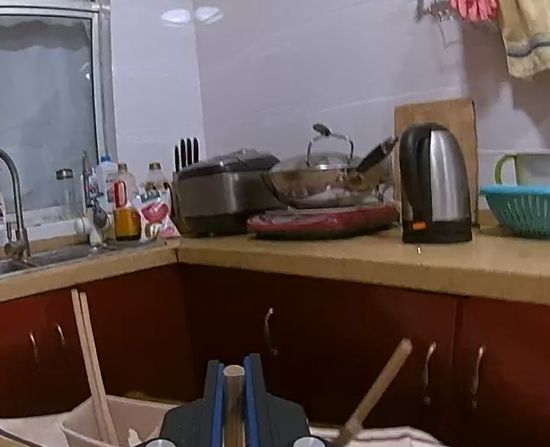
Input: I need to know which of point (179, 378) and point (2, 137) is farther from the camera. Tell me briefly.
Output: Looks like point (2, 137).
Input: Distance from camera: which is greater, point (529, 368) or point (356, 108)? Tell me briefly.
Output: That's point (356, 108).
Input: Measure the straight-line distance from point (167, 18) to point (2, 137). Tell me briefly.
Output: approx 0.92 metres
